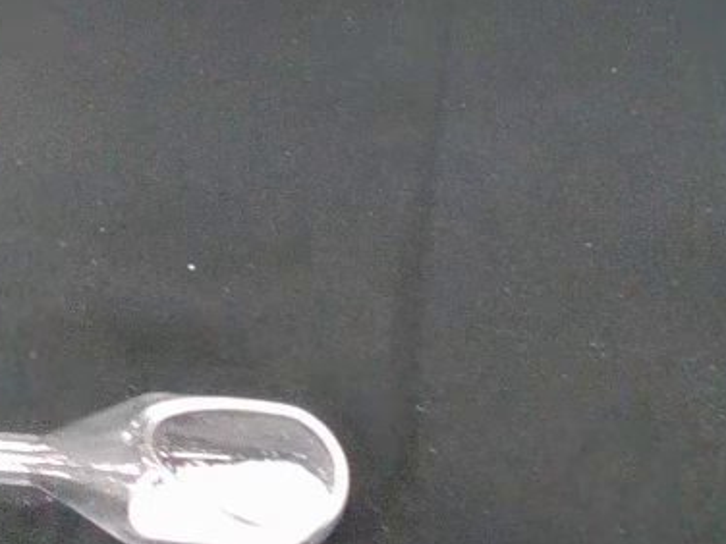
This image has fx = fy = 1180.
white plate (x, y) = No white plate in view.
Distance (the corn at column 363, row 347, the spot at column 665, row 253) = Corn not found.
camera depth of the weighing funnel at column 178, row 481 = 26.6 cm.
